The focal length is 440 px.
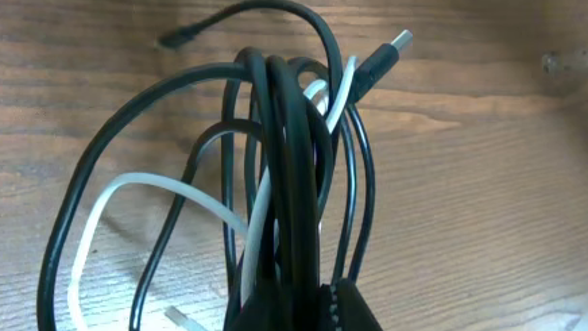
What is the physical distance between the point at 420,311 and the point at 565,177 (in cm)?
18.6

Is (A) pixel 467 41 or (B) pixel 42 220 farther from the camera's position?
(A) pixel 467 41

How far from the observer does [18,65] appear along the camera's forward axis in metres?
0.225

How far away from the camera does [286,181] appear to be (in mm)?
97

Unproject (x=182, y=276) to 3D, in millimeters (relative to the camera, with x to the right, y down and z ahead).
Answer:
(-64, 63, 256)

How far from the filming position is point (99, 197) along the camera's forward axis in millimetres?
236

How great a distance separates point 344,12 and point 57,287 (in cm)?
23.9

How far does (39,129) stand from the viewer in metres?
0.229

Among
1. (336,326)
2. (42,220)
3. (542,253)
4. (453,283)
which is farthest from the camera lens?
(542,253)

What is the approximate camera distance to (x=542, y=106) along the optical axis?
0.368 m

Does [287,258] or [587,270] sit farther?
[587,270]

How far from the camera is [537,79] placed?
14.40 inches

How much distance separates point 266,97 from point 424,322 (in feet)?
0.885

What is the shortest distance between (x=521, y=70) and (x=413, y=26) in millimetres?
113

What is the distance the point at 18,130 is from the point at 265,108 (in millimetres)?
179

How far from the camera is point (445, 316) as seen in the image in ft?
1.075

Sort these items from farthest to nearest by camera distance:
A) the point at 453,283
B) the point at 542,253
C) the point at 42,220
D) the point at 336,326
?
the point at 542,253
the point at 453,283
the point at 42,220
the point at 336,326

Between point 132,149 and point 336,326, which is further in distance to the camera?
point 132,149

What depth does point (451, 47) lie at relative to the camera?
13.01 inches

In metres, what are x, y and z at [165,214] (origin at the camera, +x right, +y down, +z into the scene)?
(-0.073, 0.027, 0.253)

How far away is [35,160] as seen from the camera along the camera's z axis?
0.750ft

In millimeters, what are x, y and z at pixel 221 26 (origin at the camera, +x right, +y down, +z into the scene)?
(-44, -84, 264)

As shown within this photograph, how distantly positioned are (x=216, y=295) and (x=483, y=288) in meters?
0.210
